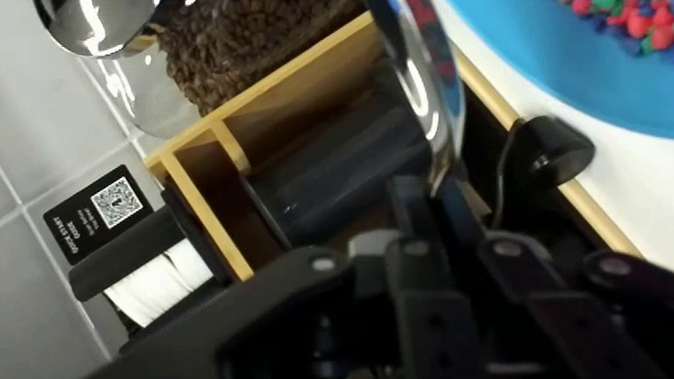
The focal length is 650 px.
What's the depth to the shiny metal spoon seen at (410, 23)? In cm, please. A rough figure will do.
14 centimeters
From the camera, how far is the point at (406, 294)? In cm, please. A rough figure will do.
11 centimeters
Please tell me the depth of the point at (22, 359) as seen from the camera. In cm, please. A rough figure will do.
48 centimeters
